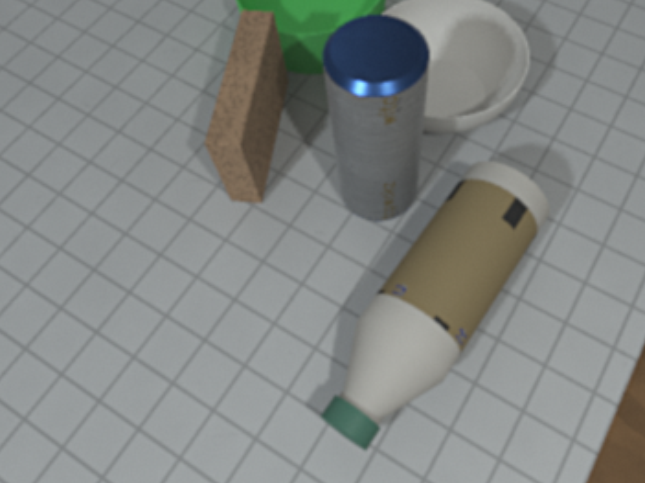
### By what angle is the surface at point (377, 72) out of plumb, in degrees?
90

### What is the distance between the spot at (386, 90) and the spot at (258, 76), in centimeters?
12.3

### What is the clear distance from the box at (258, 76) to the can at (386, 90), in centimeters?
5.2

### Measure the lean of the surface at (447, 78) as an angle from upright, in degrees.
90

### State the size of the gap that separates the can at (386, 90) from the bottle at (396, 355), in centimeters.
2.3

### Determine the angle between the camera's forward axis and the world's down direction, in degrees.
27

